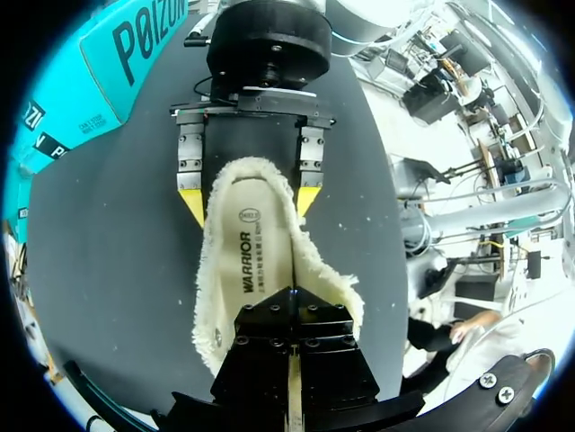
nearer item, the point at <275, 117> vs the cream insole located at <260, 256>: cream insole located at <260, 256>
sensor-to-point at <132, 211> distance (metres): 0.14
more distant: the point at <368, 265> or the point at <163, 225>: point at <368, 265>
